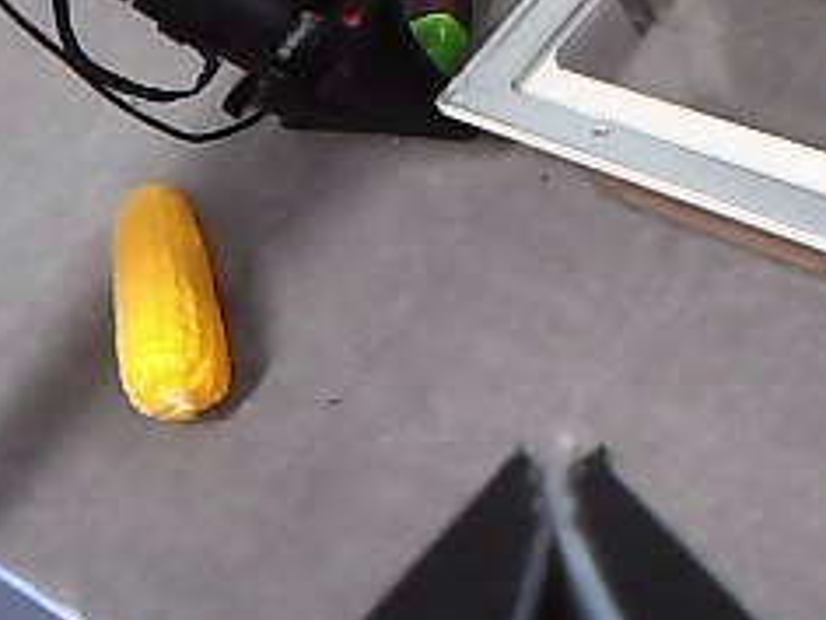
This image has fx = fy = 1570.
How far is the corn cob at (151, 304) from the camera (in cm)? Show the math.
Physical span: about 4.4 cm
Endpoints: (114, 310), (218, 295)
Apparent span = sqrt((218 - 114)^2 + (310 - 295)^2) = 105 px
Depth = focal length * physical span / apparent span = 1570 * 4.4 / 105 = 65.8 cm
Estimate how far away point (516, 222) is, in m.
0.702
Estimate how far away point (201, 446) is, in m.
0.673
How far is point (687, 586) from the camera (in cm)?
10.3
